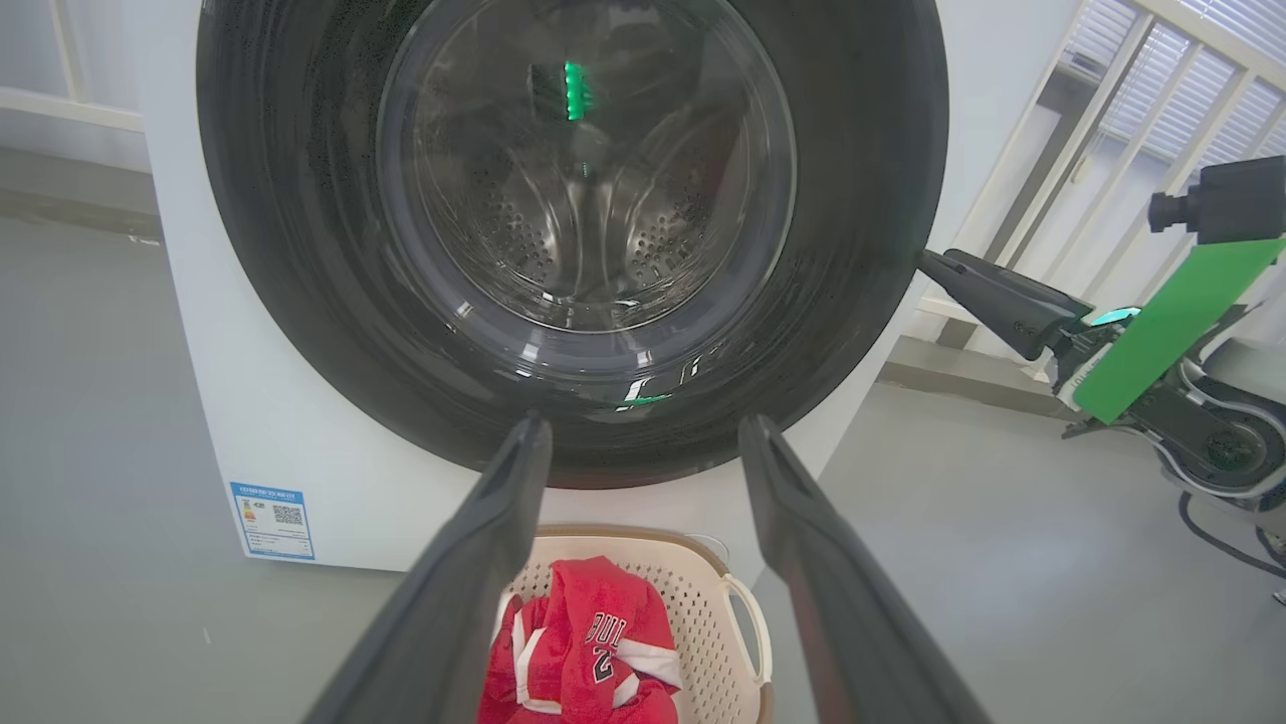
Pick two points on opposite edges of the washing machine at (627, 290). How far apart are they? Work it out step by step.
True span: about 56.0 cm
Opposite edges: (177, 290), (906, 290)
Span in pixels = 906 - 177 = 729 px
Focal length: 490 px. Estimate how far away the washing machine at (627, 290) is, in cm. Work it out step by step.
Depth = focal length * true span / span in pixels = 490 * 56.0 / 729 = 37.6 cm
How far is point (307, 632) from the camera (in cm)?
50.3
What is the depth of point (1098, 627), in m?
0.821
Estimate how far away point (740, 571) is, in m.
0.623
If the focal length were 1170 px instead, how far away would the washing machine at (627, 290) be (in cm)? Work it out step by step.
Depth = focal length * true span / span in pixels = 1170 * 56.0 / 729 = 89.9 cm
